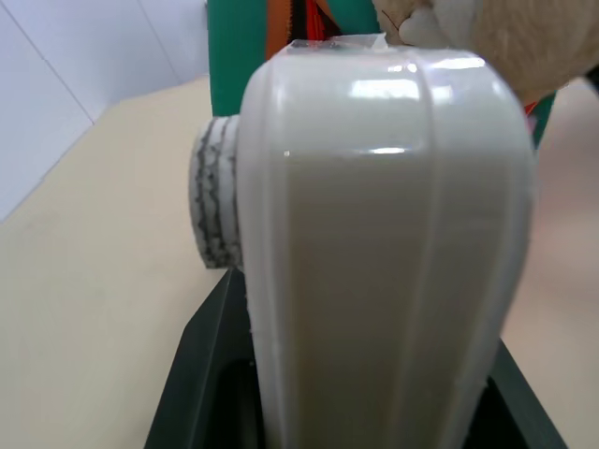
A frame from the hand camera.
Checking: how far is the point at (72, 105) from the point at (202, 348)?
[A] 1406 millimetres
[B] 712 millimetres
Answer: B
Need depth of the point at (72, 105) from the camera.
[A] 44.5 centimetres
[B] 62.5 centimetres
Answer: B
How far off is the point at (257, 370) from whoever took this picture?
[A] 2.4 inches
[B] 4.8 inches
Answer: A
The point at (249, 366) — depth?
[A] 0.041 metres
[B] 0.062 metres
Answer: B
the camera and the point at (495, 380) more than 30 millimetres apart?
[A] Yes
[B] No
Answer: A
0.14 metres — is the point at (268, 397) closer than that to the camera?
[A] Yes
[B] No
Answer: A
